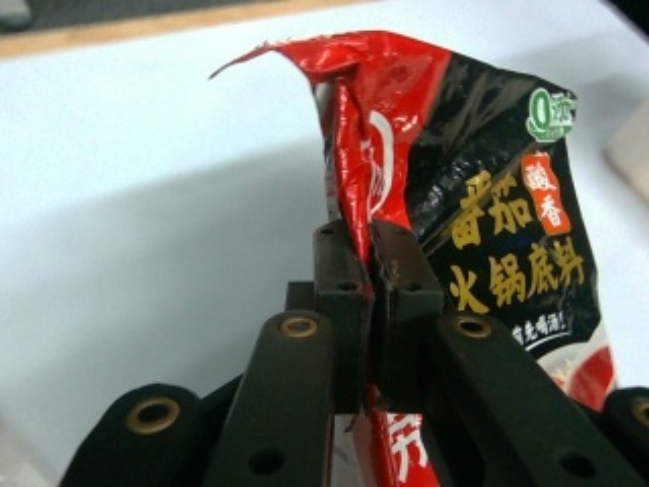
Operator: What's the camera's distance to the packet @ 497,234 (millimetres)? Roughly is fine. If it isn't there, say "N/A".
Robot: 136 millimeters.
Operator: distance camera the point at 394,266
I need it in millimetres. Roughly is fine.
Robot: 85 millimeters.
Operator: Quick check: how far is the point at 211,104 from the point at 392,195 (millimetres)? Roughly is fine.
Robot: 166 millimeters.
